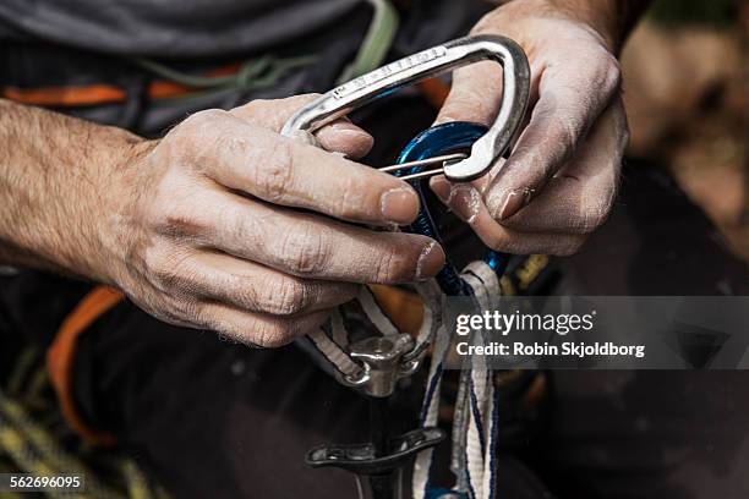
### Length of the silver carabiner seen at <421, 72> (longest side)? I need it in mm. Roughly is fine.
That's around 93 mm.

